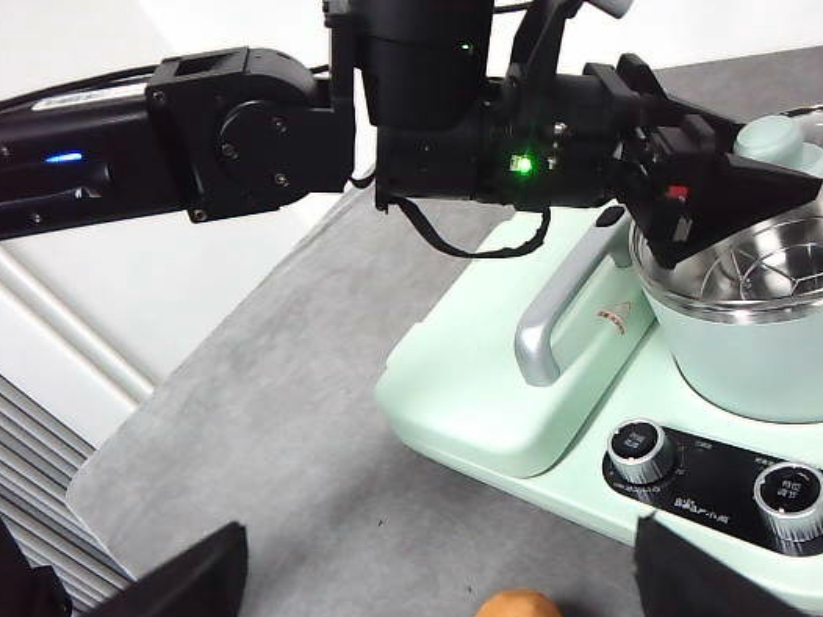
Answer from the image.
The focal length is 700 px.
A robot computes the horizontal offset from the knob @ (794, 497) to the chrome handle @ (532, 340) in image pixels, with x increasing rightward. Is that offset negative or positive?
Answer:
negative
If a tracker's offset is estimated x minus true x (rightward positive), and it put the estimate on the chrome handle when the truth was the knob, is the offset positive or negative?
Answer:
negative
